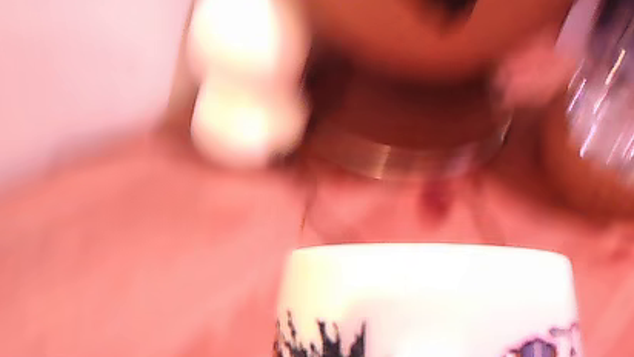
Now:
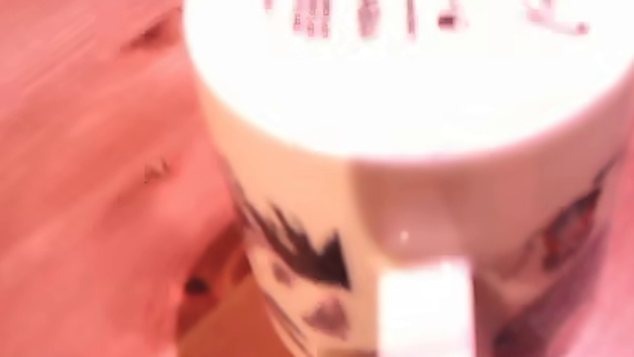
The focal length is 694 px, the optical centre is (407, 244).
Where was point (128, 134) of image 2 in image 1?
out of view
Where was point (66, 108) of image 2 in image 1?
out of view
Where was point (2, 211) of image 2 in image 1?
out of view
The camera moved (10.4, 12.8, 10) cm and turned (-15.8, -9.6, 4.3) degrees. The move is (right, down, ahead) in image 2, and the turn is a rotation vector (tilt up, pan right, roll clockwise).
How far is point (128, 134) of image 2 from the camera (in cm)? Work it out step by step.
In image 1: out of view, so can't triangulate
Estimated depth ≈ 19.3 cm
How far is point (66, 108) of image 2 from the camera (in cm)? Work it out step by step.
In image 1: out of view, so can't triangulate
Estimated depth ≈ 20.0 cm
